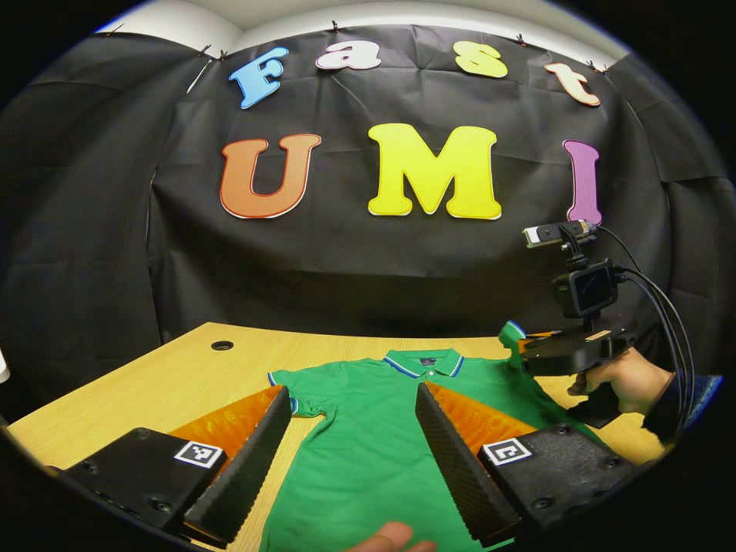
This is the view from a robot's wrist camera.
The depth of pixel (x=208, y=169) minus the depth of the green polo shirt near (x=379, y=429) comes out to 28 cm.
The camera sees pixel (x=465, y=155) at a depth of 50 cm.
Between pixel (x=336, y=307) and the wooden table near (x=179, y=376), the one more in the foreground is the wooden table near (x=179, y=376).
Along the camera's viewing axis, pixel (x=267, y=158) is 56 cm out.
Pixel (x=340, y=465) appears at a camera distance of 20 cm.
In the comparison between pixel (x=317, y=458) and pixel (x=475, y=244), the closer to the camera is pixel (x=317, y=458).
